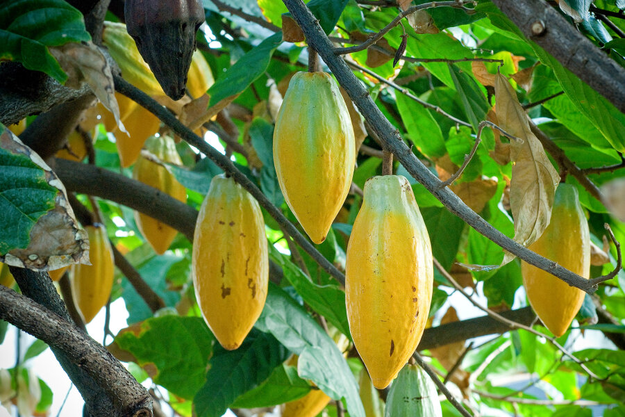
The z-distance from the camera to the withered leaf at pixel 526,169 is 85.8 centimetres.
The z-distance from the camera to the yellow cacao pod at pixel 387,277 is 76.0 centimetres.
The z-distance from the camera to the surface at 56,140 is 126.5 centimetres.
